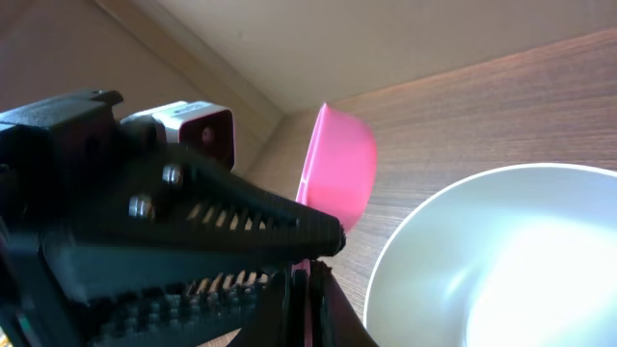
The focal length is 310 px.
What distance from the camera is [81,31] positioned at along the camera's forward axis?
0.685m

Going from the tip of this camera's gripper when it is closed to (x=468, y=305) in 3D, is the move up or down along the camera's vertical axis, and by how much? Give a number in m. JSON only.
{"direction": "down", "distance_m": 0.061}

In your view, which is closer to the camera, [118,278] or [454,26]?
[118,278]

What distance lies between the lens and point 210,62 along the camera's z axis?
2.704 feet

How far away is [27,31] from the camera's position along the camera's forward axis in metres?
0.643

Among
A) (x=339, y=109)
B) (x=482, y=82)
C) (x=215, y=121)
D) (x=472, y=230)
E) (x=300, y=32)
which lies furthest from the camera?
(x=339, y=109)

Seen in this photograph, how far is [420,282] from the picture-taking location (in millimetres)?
231

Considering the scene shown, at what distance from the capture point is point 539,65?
355 mm

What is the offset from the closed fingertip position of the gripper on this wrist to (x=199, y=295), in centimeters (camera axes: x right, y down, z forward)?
(-3.6, 0.7, 1.3)

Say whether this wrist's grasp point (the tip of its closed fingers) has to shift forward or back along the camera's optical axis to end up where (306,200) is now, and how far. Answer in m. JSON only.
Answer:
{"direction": "forward", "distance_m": 0.029}

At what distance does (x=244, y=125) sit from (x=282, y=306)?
842mm

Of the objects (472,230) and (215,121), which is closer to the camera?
(215,121)

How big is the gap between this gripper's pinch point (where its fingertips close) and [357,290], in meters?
0.291

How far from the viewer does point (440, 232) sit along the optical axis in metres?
0.230

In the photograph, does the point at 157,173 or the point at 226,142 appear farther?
the point at 226,142

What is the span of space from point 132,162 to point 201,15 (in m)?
0.722

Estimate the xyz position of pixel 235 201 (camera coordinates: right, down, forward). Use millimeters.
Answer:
(-25, 11, 114)

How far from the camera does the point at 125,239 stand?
0.272 feet

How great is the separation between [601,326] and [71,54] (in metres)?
0.912

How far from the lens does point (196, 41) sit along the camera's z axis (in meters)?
0.800

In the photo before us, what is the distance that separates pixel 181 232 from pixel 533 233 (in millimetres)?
224

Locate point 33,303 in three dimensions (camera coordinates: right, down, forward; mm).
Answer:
(-75, 36, 85)

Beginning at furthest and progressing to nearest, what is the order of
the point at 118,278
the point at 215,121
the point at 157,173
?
1. the point at 215,121
2. the point at 157,173
3. the point at 118,278

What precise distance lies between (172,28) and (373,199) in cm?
67.5

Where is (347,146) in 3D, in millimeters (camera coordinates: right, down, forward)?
(18, -11, 133)

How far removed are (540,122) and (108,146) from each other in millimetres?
370

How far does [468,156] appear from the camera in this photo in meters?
0.354
